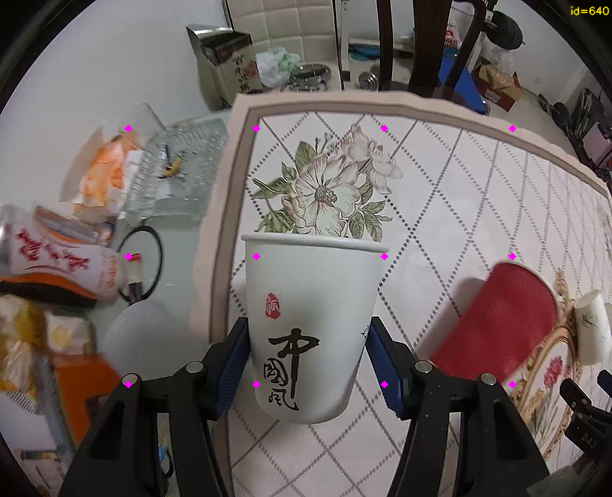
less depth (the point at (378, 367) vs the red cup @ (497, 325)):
the point at (378, 367)
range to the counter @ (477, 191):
22.2cm
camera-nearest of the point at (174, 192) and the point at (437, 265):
the point at (437, 265)
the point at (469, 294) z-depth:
19.9cm
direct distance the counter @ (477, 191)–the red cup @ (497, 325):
17.5cm
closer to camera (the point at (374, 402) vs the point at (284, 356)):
the point at (284, 356)
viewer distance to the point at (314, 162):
24.7cm
